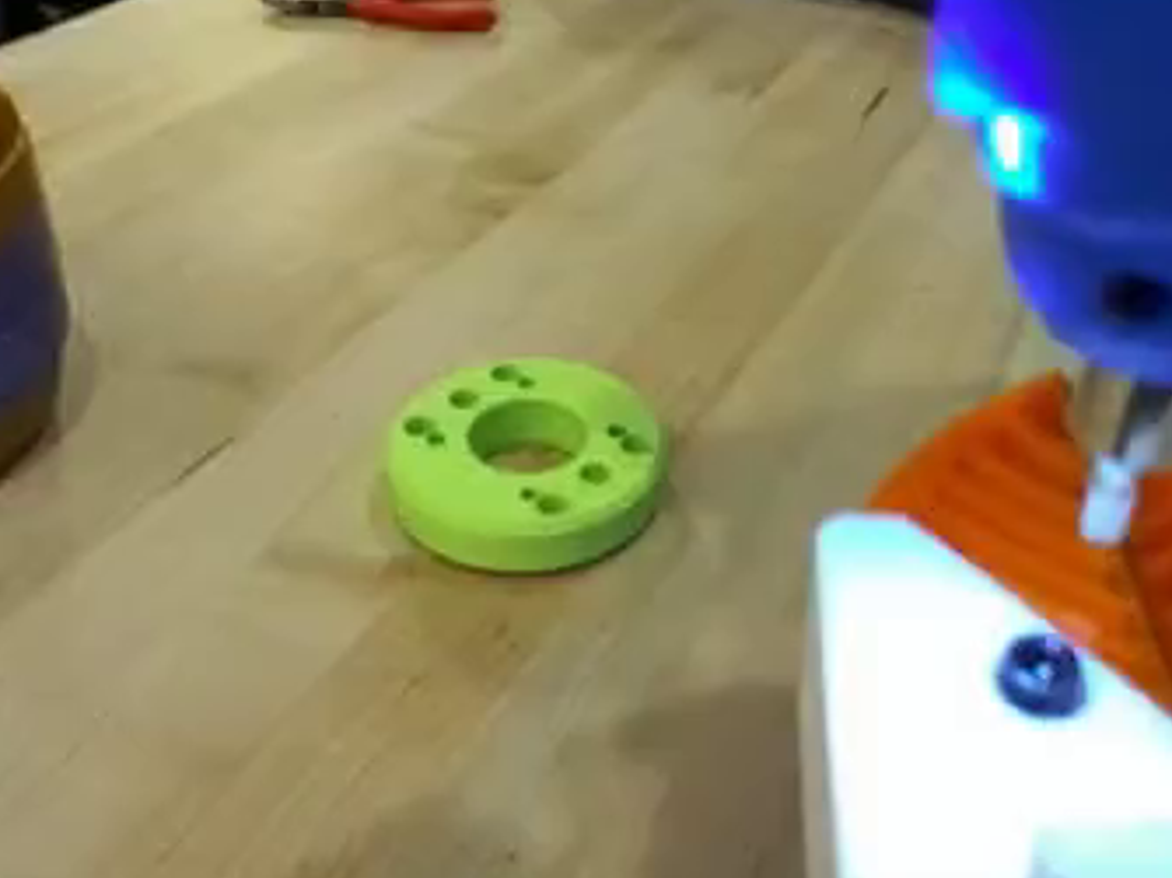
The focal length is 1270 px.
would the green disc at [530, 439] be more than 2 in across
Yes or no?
yes
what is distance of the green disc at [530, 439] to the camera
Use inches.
~16.8 in
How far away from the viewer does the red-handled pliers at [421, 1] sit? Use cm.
~75.5 cm
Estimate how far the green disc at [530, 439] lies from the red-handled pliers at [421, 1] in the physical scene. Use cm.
~42.5 cm
